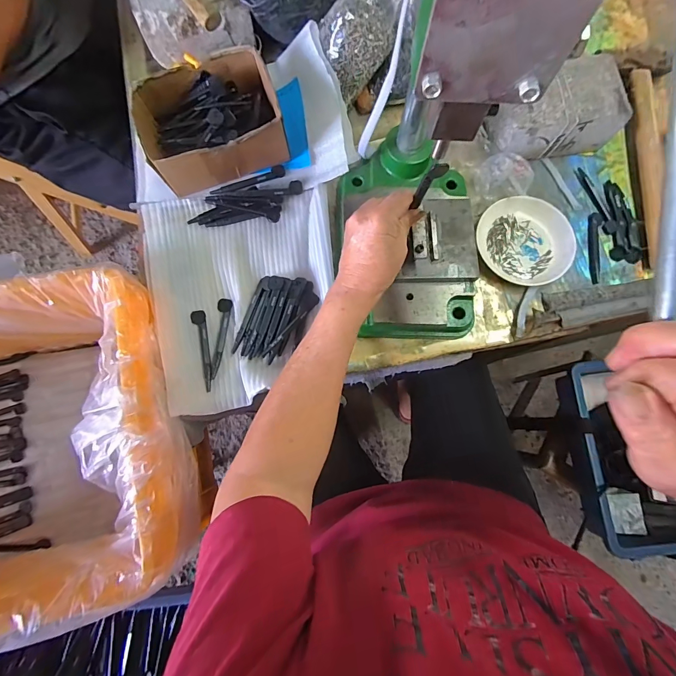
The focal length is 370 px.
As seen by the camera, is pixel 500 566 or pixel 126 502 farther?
pixel 126 502

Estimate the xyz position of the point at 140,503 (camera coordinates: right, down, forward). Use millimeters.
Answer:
(-197, 165, 364)

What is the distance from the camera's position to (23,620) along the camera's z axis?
324 millimetres

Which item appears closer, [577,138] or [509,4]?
[509,4]

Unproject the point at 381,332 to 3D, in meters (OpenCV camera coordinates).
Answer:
(0.050, -0.006, 0.422)

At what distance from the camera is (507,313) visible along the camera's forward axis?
449mm

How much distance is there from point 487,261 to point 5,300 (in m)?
0.564

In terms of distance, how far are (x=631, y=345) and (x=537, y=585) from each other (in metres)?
0.167

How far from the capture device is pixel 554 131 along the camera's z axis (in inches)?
17.77

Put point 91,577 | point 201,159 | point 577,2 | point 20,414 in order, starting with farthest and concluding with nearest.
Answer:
1. point 20,414
2. point 201,159
3. point 91,577
4. point 577,2

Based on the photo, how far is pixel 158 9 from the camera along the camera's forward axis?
1.445 ft

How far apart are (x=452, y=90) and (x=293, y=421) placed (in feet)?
0.830

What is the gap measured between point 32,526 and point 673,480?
716mm

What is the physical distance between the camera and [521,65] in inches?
7.75

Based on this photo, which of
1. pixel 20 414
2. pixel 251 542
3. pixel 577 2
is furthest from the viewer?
pixel 20 414

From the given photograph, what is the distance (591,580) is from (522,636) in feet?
0.232

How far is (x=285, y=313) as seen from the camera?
0.429 metres

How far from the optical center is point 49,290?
1.352 feet

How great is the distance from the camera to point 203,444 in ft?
1.916

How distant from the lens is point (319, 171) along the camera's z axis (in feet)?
1.546

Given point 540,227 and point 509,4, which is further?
point 540,227

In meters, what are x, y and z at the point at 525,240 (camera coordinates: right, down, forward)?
(0.241, -0.125, 0.468)

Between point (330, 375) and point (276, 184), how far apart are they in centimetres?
28.4
